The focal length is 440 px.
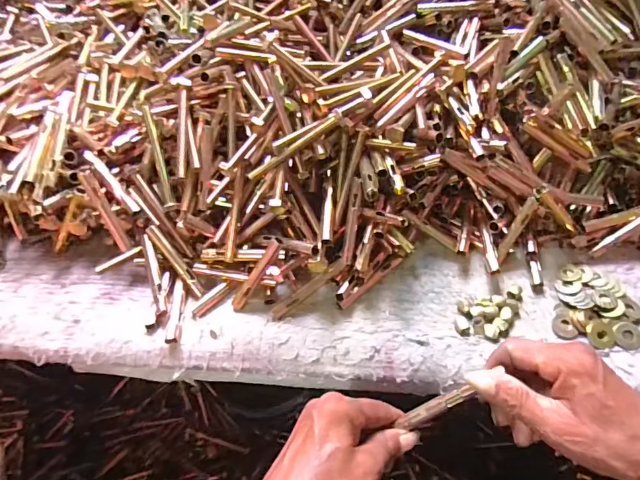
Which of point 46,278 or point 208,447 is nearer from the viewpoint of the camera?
point 46,278

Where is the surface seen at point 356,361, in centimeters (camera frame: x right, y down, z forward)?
(3.4, 11.0, 39.9)

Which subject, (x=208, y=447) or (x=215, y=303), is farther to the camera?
(x=208, y=447)

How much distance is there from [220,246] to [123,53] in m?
0.293

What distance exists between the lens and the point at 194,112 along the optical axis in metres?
0.484

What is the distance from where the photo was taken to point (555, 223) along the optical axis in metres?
0.450

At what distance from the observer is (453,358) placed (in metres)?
0.393

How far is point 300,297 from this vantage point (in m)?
0.428

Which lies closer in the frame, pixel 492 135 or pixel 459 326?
pixel 459 326

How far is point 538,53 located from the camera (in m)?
0.441

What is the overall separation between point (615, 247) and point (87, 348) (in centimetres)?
53.9

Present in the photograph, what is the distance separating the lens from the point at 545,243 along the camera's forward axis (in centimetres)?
46.2

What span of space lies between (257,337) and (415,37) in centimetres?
37.0

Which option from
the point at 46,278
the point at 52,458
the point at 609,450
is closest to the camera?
the point at 609,450

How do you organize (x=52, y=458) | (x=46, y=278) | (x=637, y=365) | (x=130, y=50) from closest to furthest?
(x=637, y=365) < (x=46, y=278) < (x=130, y=50) < (x=52, y=458)

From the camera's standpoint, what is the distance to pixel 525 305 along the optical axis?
1.385ft

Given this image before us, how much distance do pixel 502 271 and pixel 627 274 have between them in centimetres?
12.7

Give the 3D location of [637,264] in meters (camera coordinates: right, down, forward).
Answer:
(0.333, 0.025, 0.438)

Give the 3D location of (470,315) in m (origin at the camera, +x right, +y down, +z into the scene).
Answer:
(0.145, 0.073, 0.413)

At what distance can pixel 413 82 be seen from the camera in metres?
0.444

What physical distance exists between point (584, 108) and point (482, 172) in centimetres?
12.3

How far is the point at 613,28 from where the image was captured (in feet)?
1.548

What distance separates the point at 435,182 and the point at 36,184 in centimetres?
40.6
